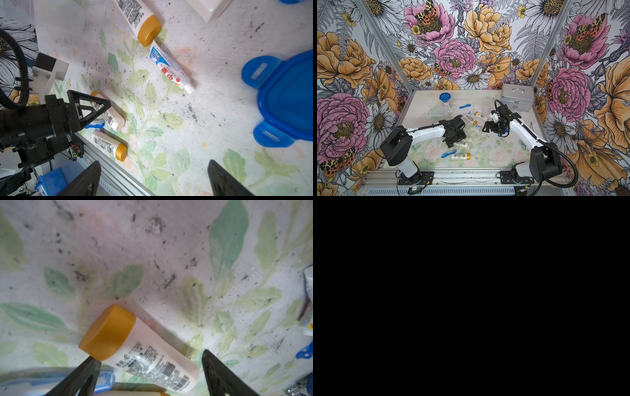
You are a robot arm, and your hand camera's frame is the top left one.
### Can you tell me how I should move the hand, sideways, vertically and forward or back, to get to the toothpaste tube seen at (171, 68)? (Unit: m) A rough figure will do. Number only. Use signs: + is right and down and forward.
[0.03, -0.06, 0.12]

